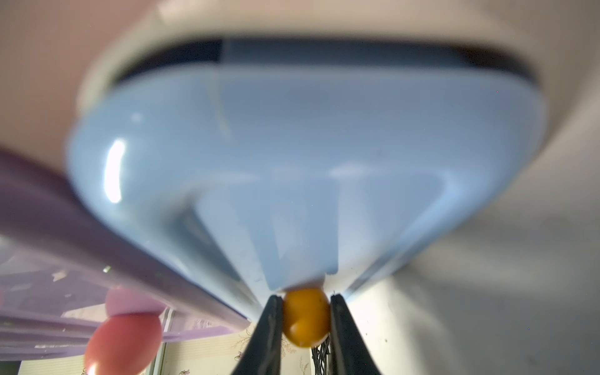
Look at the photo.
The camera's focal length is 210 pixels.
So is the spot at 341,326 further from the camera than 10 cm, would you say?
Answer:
No
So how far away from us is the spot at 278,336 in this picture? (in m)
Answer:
0.073 m
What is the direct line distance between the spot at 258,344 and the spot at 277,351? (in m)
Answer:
0.009 m
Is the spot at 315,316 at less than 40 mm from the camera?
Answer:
No
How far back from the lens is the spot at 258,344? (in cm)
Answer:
6.6 cm
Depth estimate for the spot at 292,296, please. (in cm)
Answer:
8.9 cm
